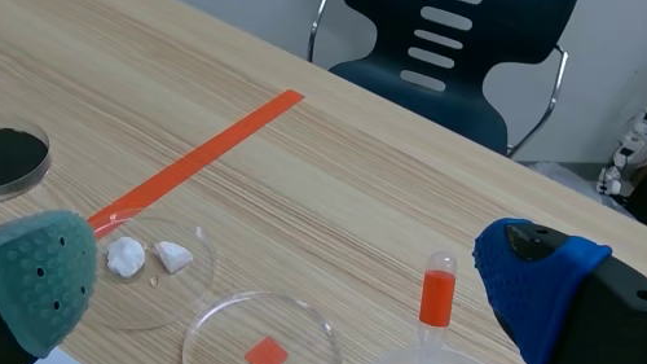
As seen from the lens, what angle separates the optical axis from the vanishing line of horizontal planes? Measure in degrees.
39
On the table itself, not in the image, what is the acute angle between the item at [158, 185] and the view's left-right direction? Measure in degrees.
56
